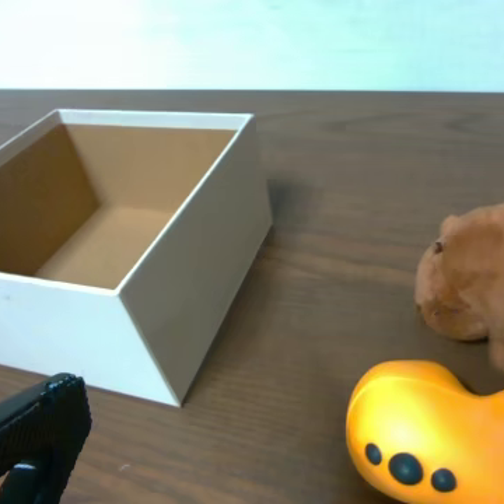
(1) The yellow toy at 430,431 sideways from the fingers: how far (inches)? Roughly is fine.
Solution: 2 in right
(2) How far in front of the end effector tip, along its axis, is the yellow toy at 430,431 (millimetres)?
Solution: ~66 mm
